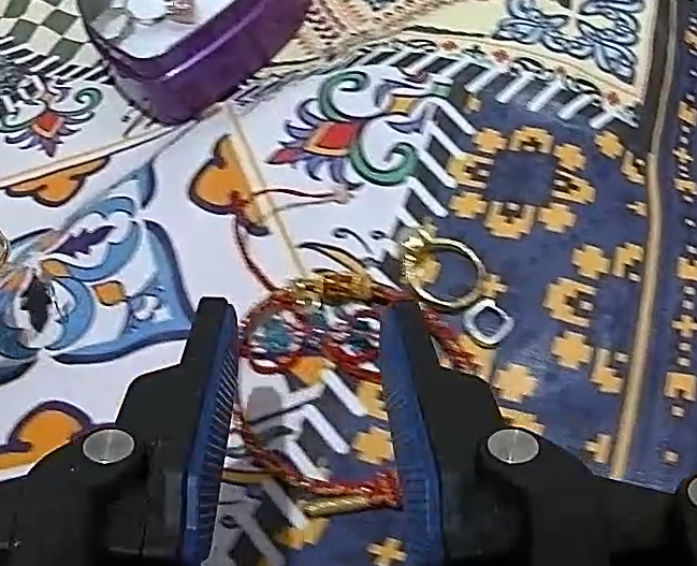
[request] Need the camera-distance difference: the spot at (x=198, y=37) minus the spot at (x=216, y=357).
[reply] approx. 12.3 cm
[request] Need the camera-distance difference: the spot at (x=455, y=443) minus the spot at (x=580, y=557).
[reply] approx. 2.1 cm
[request] Need the camera-distance difference: the spot at (x=134, y=236) minus the spot at (x=433, y=469).
[reply] approx. 10.4 cm
[request] The spot at (x=15, y=193) — depth?
[reply] approx. 23.5 cm
[request] distance the spot at (x=198, y=37) and the spot at (x=455, y=443)
[reply] approx. 19.2 cm
[request] Estimate the distance that separates the spot at (x=216, y=357) and the spot at (x=15, y=193).
[reply] approx. 17.6 cm
